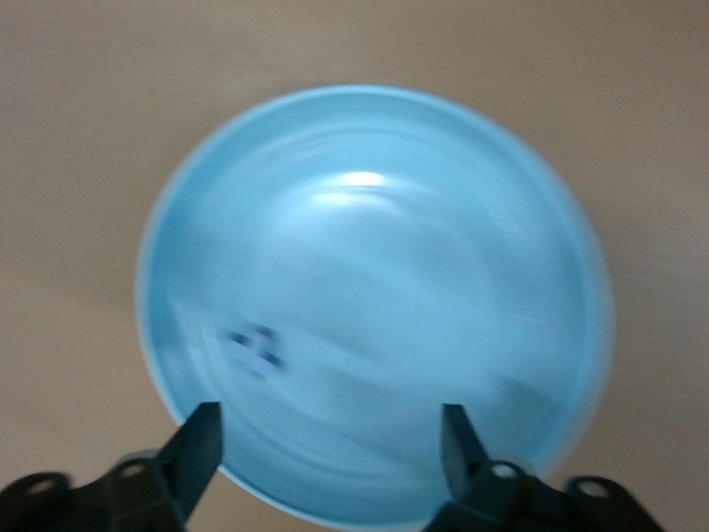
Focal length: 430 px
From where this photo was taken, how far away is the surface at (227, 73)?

19.6 centimeters

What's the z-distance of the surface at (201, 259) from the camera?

20.5 centimeters

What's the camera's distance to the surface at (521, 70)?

17.6 centimeters

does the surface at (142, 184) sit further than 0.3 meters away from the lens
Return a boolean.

false

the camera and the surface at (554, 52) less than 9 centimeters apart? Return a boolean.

false

